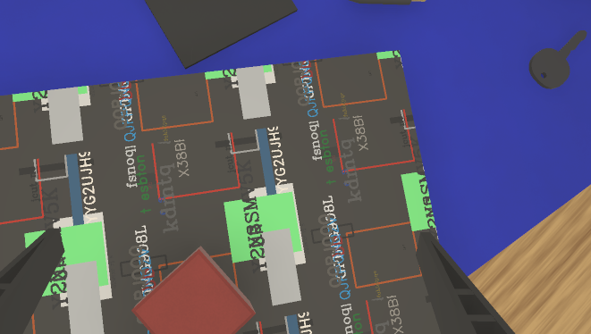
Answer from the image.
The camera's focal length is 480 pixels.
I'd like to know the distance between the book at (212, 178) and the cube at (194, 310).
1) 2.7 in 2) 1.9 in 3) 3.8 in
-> 1) 2.7 in
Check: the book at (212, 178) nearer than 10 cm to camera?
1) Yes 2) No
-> 2) No
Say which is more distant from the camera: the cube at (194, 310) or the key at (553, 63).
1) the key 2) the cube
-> 1) the key
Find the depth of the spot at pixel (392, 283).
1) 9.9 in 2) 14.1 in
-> 1) 9.9 in
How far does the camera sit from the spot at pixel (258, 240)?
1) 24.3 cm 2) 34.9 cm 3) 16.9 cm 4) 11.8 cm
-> 1) 24.3 cm
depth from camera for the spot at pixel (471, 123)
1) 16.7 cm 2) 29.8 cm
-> 2) 29.8 cm
